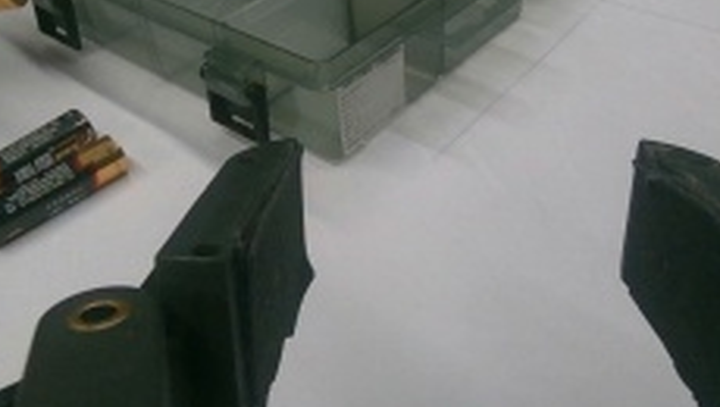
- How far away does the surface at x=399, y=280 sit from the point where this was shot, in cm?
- 19.9cm
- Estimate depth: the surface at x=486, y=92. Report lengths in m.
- 0.260m
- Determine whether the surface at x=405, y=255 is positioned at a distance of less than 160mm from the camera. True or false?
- false
